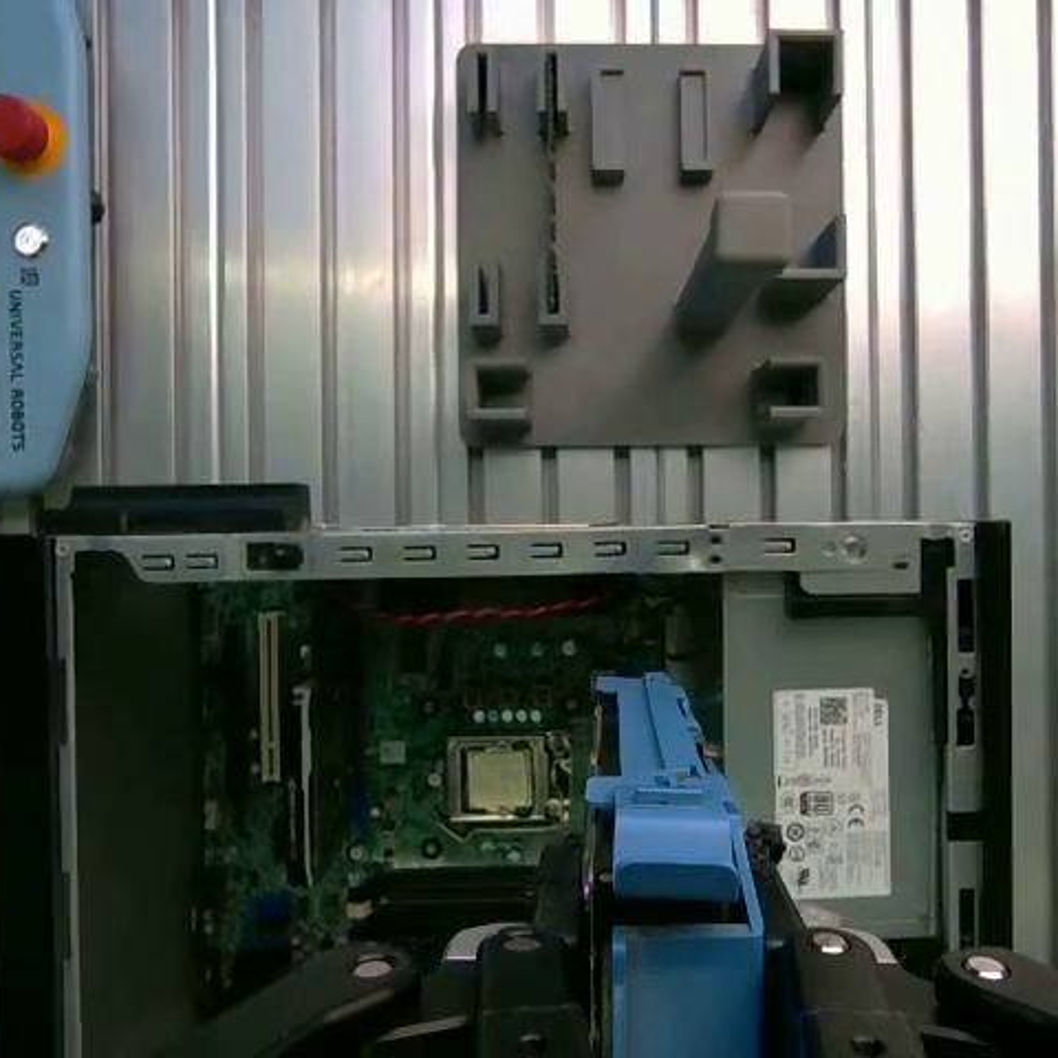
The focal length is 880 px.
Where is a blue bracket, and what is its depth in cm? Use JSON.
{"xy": [686, 979], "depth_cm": 12.4}
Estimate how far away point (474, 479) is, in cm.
47.2
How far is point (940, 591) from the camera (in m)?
0.312
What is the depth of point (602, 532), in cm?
30.4
